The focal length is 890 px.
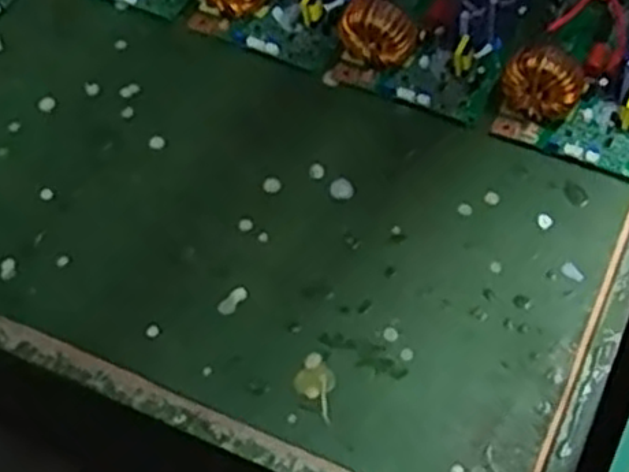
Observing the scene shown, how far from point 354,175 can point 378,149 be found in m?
0.031

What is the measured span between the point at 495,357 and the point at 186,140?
0.324 m

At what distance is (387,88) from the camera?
30.32 inches

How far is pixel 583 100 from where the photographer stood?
2.395ft

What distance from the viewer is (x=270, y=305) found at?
68.6 cm

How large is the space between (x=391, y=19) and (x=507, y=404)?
33.0 cm

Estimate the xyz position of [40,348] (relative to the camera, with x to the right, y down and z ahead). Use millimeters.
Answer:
(-200, 82, 682)

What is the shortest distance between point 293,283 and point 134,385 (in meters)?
0.137

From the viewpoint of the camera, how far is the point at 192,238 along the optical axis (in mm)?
720

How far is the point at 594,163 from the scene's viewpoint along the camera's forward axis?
2.324 feet

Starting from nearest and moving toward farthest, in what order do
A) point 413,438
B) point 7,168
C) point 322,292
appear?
point 413,438 < point 322,292 < point 7,168

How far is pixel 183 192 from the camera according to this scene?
0.747m

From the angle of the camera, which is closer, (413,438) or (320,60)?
(413,438)

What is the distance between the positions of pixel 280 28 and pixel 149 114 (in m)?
0.141

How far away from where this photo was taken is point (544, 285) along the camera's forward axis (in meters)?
0.666

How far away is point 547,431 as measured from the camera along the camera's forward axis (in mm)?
610

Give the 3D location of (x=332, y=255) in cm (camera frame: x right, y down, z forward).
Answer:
(1.5, 1.5, 70.4)

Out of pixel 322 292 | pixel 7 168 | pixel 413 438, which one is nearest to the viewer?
pixel 413 438

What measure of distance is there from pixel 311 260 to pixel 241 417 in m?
0.135

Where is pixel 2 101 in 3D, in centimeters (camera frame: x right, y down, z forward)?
(-26.9, -11.7, 81.0)

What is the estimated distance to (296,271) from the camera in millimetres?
699

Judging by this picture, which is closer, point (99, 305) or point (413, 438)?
point (413, 438)
